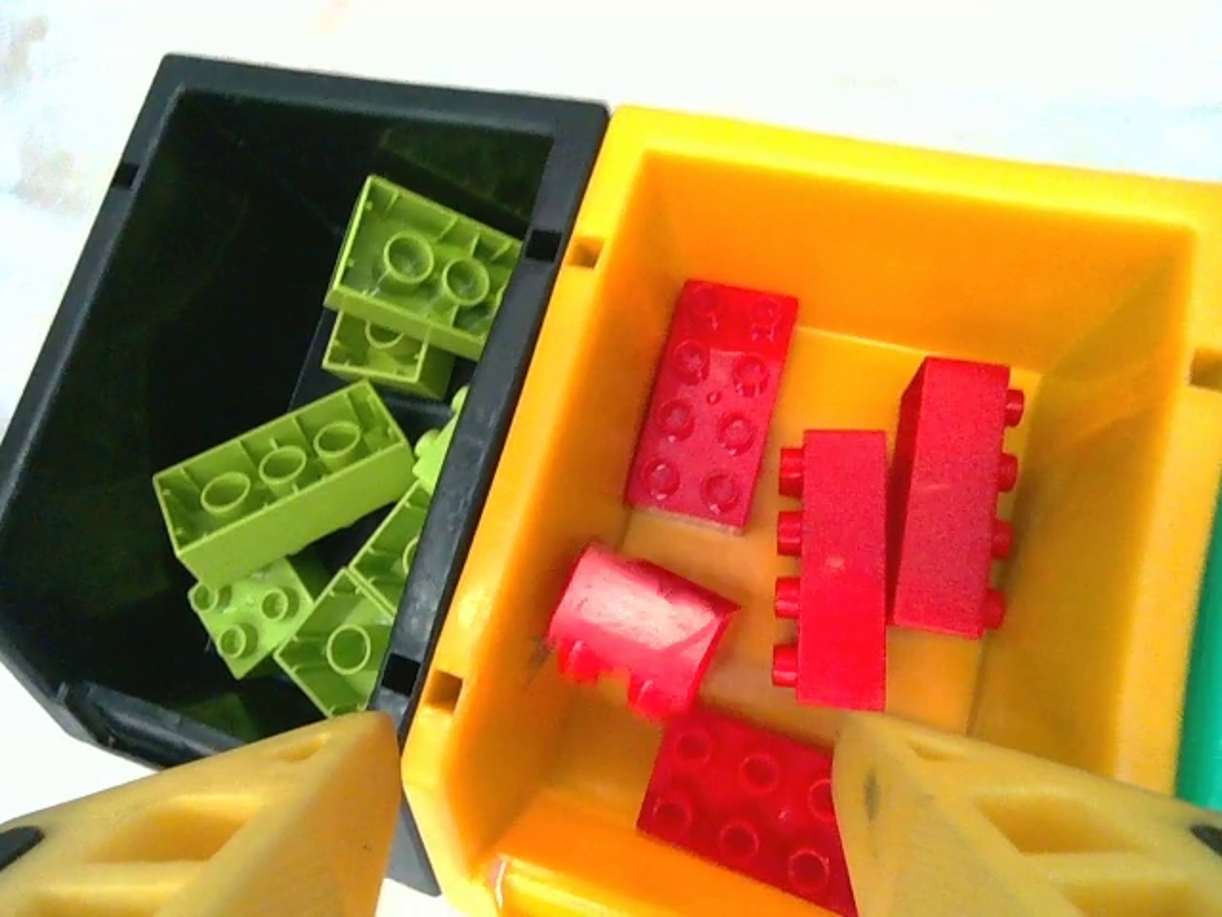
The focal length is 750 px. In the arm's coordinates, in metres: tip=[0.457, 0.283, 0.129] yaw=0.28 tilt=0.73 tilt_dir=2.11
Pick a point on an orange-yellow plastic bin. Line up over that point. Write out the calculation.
Orange-yellow plastic bin: at (917, 239)
Spot straight below the gripper: (686, 712)
Gap right in the image ~ 0.053 m
Gap up in the image ~ 0.094 m
Image right, in the arm's axes = (cos(yaw), sin(yaw)) = (cos(0.28), sin(0.28)) = (0.961, 0.276)
Image up, in the arm's axes = (-sin(yaw), cos(yaw)) = (-0.276, 0.961)
Move = gap right * image right + gap up * image up = 0.053 * (0.961, 0.276) + 0.094 * (-0.276, 0.961) = (0.025, 0.105) m
Goal = tip + move = (0.457, 0.283) + (0.025, 0.105) = (0.482, 0.388) m
Distance to move = sqrt(0.025**2 + 0.105**2) = 0.108 m
Lined up before moving (within 0.02 m)? 0.108 >= 0.02, so no
